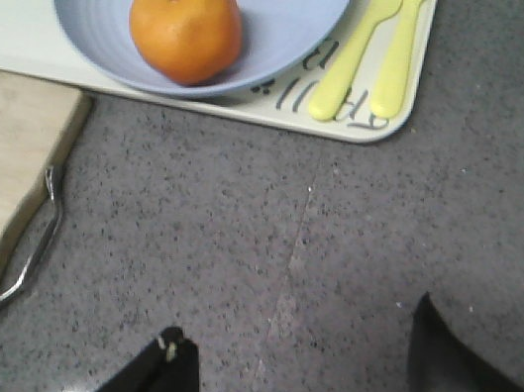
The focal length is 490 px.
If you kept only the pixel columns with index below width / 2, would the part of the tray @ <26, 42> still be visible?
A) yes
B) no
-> A) yes
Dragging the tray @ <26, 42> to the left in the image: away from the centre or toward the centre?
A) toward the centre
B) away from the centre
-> B) away from the centre
